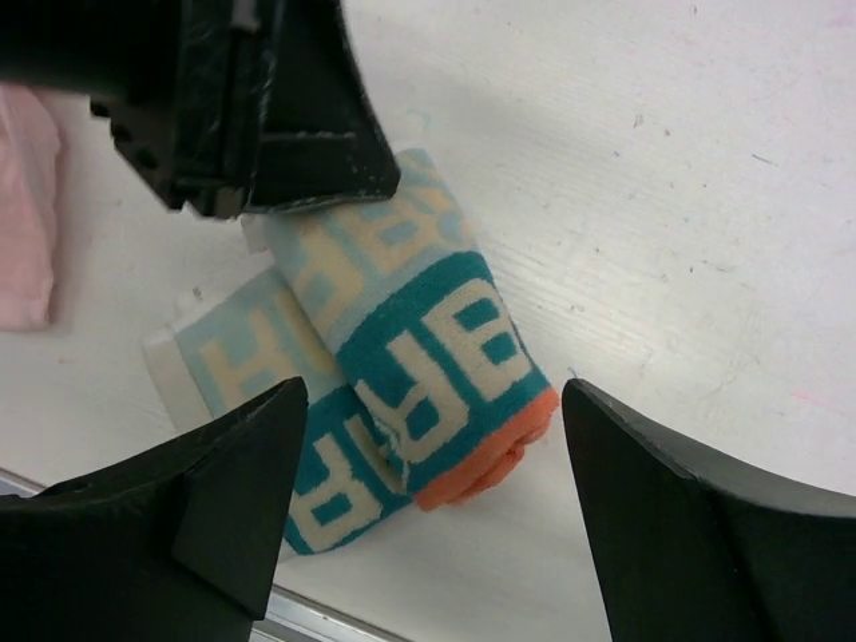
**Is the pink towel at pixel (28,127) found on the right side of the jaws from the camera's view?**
no

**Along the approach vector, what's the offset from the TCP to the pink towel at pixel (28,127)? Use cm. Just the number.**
13.1

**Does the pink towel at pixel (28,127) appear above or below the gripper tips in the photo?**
above

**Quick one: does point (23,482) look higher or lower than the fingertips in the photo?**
lower

